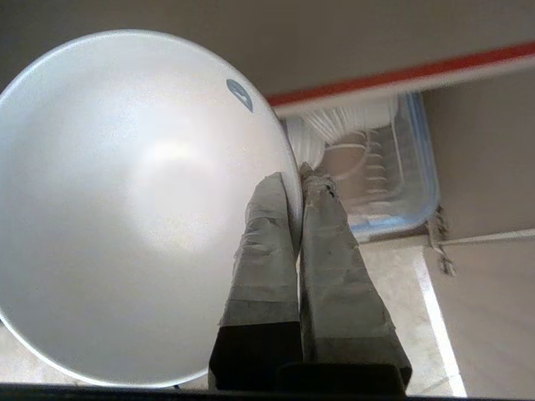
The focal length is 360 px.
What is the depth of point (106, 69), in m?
0.130
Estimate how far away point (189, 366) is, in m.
0.126
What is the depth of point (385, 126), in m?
0.464
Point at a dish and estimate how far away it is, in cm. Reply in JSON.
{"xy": [117, 206], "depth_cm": 16.1}
